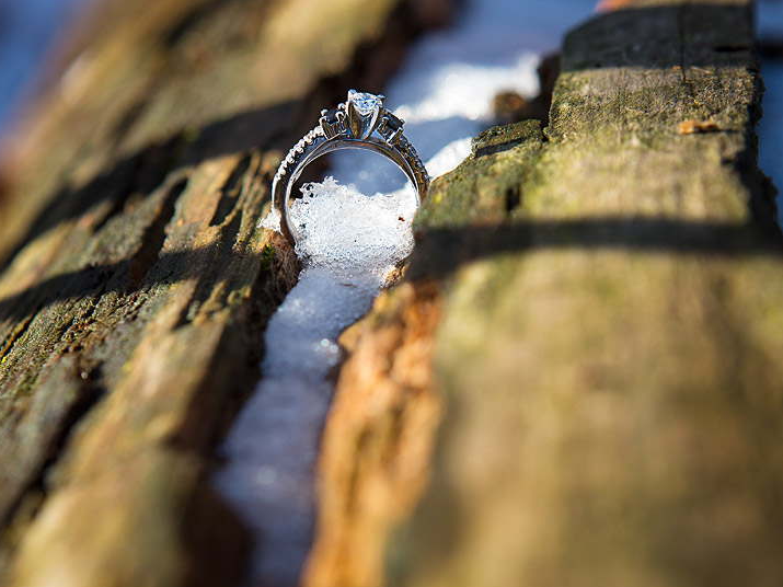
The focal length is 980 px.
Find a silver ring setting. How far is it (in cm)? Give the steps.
Pixel: (348, 134)
Edges: (273, 182), (402, 125)
Size in the image = √((402 − 273)² + (182 − 125)²) = 141 px
Physical size ≈ 1.9 cm
Distance = focal length × physical size / size in the image = 980 × 1.9 / 141 = 13.2 cm
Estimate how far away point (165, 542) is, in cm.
9.0
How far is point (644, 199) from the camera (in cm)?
11.1
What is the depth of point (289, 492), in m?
0.10
